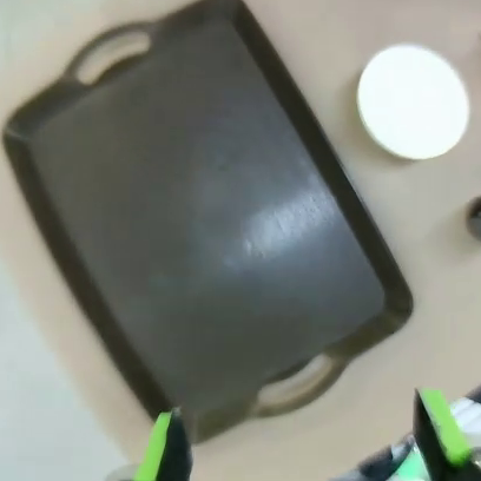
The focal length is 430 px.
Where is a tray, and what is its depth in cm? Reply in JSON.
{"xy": [222, 254], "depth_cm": 40.6}
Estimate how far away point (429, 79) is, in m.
0.408
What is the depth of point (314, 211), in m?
0.413
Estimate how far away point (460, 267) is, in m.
0.444
